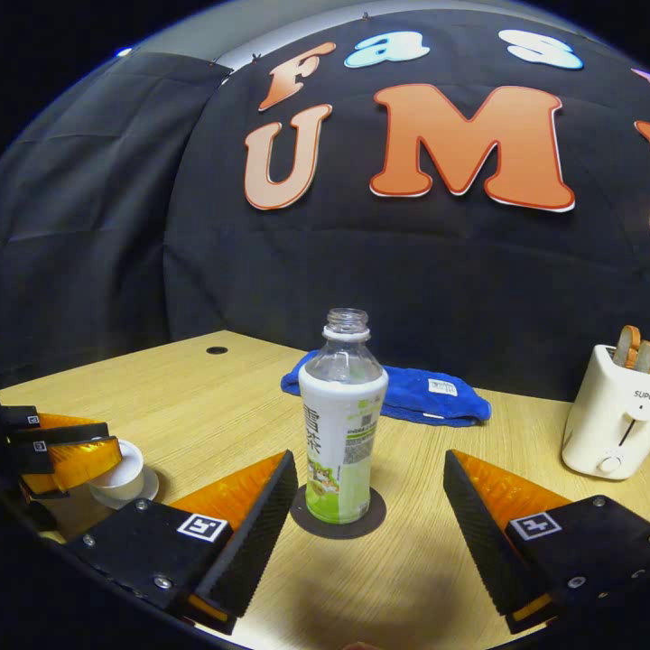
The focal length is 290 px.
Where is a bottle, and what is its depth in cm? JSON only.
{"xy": [339, 432], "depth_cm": 18.2}
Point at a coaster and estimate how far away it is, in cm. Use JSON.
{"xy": [338, 524], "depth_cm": 22.8}
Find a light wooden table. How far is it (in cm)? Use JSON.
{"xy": [193, 398], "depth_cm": 45.7}
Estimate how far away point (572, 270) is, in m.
0.40
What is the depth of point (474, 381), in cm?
56.3
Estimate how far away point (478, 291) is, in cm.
50.4
